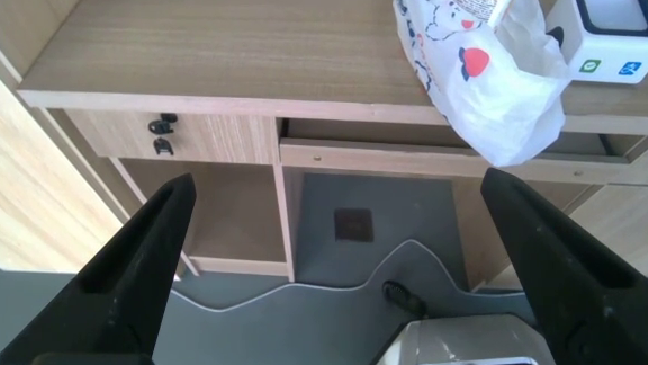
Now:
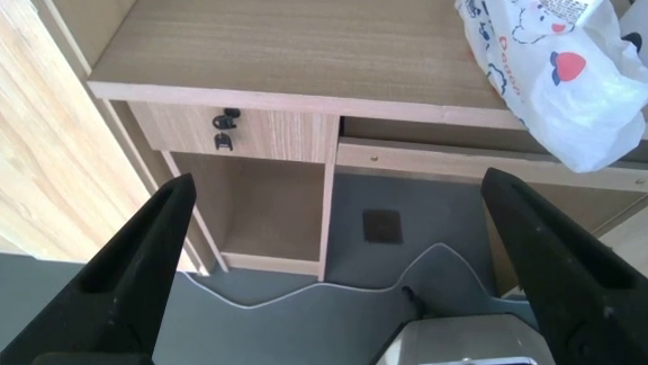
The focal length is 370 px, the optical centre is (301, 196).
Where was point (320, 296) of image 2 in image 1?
[293, 297]
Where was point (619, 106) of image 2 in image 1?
[526, 100]
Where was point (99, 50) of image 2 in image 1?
[31, 58]
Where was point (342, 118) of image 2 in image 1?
[283, 120]
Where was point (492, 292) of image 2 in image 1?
[462, 286]
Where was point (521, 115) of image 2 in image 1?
[444, 111]
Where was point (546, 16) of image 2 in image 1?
[457, 12]
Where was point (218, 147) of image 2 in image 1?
[159, 152]
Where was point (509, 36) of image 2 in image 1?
[423, 33]
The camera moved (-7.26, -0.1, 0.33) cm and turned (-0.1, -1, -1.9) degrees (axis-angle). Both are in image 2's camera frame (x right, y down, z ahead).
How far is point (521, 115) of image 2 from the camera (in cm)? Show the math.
Same point in image 1: (444, 111)
Lens distortion: small
Without the rotation = (444, 111) rotated by (0.1, 1, 1.9) degrees = (454, 115)
Parallax in x = 454 - 521 = -67 px
Pixels from centre = 454 - 301 = 153 px
Depth = (focal length * move right - pixels from centre * move ahead) / parallax = (370 * (-7.26) - 153 * 0.33) / (-67) = (-2686.2 - 50.49) / (-67) = -2736.69 / (-67) = 40.8 cm
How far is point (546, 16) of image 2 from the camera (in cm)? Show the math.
Same point in image 1: (457, 12)
Lens distortion: small
Without the rotation = (457, 12) rotated by (0.1, 1, 1.9) degrees = (471, 15)
Parallax in x = 471 - 546 = -75 px
Pixels from centre = 471 - 301 = 170 px
Depth = (focal length * move right - pixels from centre * move ahead) / parallax = (370 * (-7.26) - 170 * 0.33) / (-75) = (-2686.2 - 56.1) / (-75) = -2742.3 / (-75) = 36.6 cm
